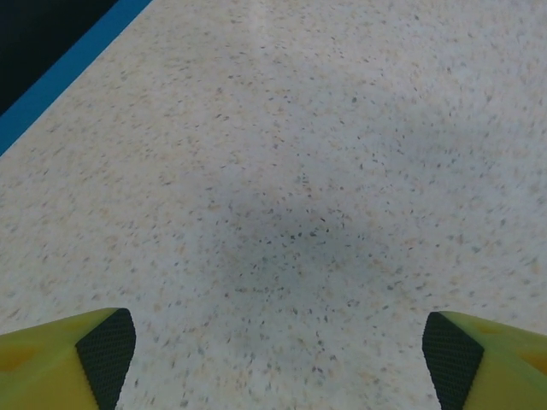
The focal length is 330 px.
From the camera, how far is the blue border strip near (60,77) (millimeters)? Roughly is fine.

The photo places the blue border strip near (60,77) at a depth of 289 mm.

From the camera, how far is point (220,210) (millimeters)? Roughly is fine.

The photo places point (220,210) at a depth of 217 mm.

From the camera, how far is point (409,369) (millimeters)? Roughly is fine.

The photo places point (409,369) at a depth of 169 mm.

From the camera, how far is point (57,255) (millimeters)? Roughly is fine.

The photo places point (57,255) at a depth of 213 mm.

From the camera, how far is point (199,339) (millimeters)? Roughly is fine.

The photo places point (199,339) at a depth of 184 mm.

